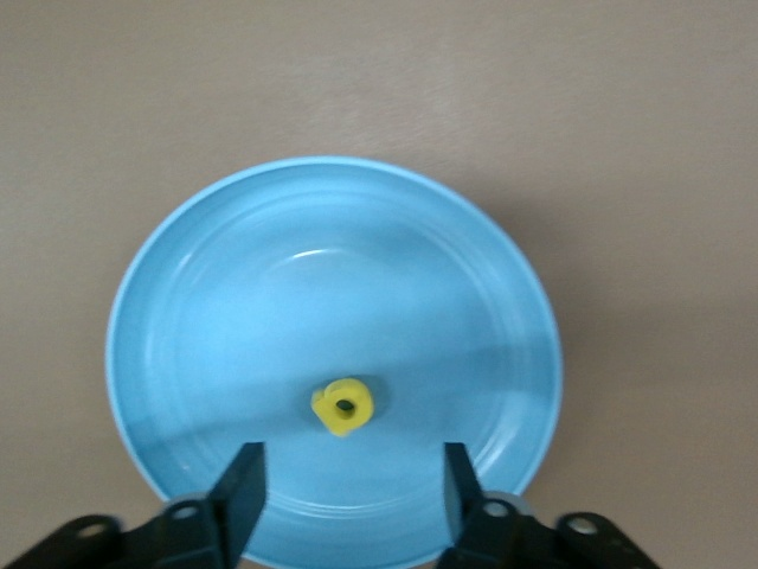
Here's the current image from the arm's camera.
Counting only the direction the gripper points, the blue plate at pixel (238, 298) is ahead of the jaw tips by 2 inches.
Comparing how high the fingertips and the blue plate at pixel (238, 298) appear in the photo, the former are lower.
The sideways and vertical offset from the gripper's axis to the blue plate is 2 inches left and 2 inches up.
